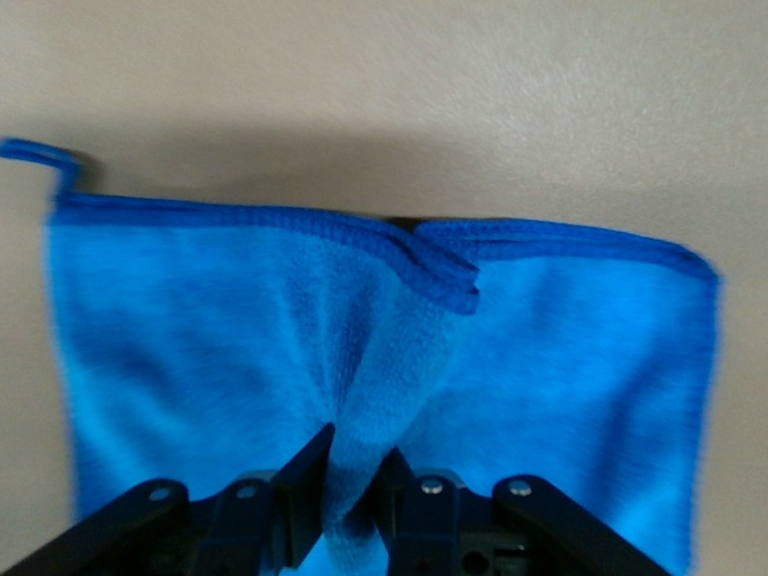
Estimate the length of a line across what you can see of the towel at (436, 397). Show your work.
Real span ≈ 21.4 cm
Edge pixels: (56, 340), (700, 438)
Apparent span = √((700 − 56)² + (438 − 340)²) = 651 px
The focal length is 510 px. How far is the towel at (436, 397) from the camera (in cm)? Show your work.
Distance = focal length × real span / apparent span = 510 × 21.4 / 651 = 16.8 cm
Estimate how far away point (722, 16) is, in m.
0.144
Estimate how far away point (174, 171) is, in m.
0.158
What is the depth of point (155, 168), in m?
0.158
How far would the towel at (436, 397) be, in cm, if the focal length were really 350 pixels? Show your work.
Distance = focal length × real span / apparent span = 350 × 21.4 / 651 = 11.5 cm
